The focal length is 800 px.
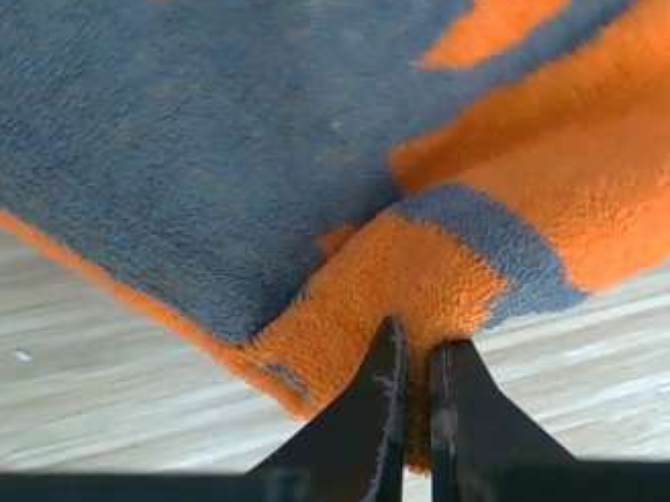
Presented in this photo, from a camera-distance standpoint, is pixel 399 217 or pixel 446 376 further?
pixel 399 217

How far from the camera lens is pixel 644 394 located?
0.778ft

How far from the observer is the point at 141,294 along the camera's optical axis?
0.171 meters

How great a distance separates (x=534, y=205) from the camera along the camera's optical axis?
5.72 inches

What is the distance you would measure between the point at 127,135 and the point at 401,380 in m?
0.078

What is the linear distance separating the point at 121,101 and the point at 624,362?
0.517ft

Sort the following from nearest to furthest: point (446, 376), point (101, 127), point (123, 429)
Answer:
point (446, 376) → point (101, 127) → point (123, 429)

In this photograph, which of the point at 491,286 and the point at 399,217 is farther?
the point at 399,217

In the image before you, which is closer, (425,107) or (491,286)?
(491,286)

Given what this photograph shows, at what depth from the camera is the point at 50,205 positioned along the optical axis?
0.523 feet

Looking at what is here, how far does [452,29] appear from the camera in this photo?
0.546ft

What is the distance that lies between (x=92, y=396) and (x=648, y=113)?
0.447ft

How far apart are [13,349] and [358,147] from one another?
0.084 m

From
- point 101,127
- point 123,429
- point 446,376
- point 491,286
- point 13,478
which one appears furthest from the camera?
point 123,429

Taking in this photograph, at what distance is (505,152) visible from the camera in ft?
0.541

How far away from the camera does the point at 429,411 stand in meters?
0.099

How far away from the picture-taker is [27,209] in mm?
159

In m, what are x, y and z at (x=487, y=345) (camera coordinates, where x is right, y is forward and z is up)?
(0.041, 0.213, -0.025)

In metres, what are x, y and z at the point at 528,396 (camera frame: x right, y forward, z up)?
(0.055, 0.224, -0.042)

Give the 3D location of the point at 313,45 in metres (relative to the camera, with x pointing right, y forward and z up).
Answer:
(-0.004, 0.162, 0.041)

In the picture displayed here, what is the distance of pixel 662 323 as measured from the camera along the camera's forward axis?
0.749 ft

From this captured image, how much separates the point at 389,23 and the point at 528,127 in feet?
0.121
